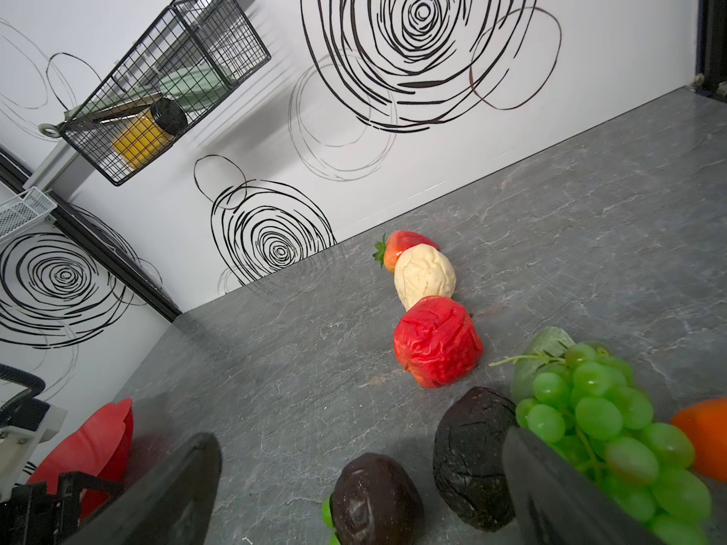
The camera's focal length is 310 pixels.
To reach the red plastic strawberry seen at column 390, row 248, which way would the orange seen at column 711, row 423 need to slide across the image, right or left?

left

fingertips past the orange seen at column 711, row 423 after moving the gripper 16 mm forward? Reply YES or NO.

NO.

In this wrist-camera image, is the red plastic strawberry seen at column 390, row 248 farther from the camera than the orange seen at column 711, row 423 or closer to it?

farther

